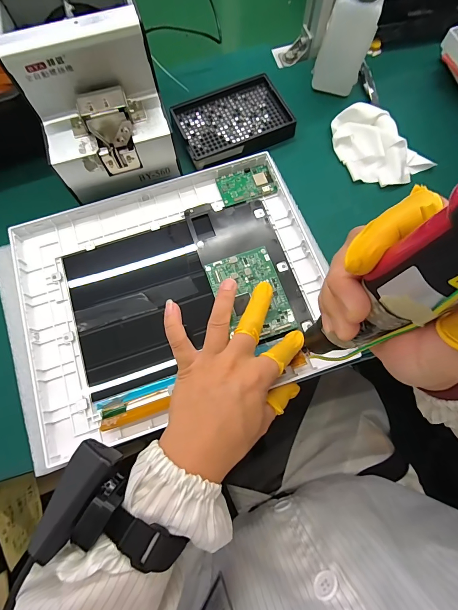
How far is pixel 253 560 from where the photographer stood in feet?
0.933

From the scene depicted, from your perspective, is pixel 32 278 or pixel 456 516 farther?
pixel 32 278

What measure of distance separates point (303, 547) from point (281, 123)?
457mm

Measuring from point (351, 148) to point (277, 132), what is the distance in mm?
94

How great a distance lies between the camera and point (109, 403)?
0.309 metres

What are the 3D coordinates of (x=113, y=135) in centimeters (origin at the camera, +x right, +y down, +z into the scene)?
(-11.4, -16.7, 31.3)

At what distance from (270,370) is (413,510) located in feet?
0.638

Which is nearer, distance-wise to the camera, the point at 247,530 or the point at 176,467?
the point at 176,467

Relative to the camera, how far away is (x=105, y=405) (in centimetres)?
30.8

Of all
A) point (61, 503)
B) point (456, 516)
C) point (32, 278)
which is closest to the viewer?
point (61, 503)

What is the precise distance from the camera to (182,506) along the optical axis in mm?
214

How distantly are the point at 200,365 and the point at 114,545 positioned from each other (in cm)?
13.2

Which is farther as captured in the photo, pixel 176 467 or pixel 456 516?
pixel 456 516

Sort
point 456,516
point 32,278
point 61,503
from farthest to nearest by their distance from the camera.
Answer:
point 32,278, point 456,516, point 61,503

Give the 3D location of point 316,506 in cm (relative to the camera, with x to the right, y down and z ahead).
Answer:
(8.6, 19.8, 31.1)

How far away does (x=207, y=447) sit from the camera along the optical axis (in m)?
0.230

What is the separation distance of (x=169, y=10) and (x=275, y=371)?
485 millimetres

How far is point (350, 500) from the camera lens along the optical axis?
0.994ft

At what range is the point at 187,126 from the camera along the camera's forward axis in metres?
0.404

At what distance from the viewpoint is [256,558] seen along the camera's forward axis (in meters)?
0.286

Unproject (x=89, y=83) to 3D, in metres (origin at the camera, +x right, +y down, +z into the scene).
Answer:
(-0.135, -0.215, 0.308)

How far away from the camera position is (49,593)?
21.0 cm

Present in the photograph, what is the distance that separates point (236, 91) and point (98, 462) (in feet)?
1.485
